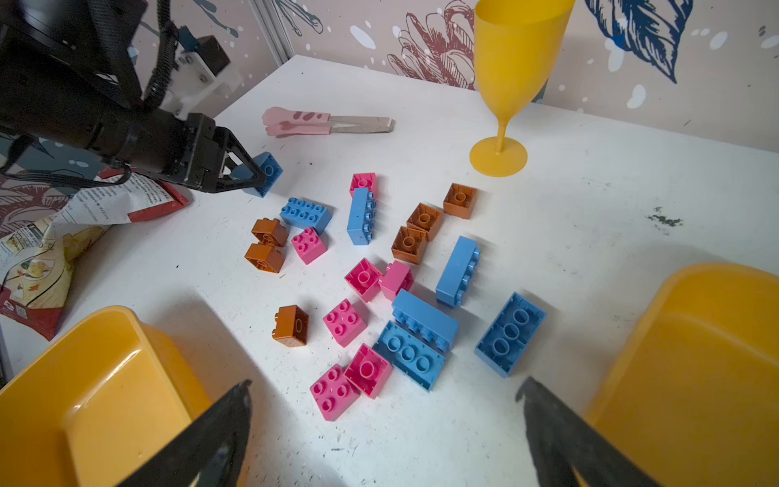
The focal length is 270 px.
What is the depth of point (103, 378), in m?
0.31
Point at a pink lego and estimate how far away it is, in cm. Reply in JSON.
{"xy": [334, 391], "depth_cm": 24.6}
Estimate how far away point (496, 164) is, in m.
0.37
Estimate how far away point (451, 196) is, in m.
0.34
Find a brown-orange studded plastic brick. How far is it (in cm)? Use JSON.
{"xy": [461, 197], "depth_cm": 33.4}
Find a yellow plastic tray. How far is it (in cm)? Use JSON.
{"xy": [685, 404], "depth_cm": 20.7}
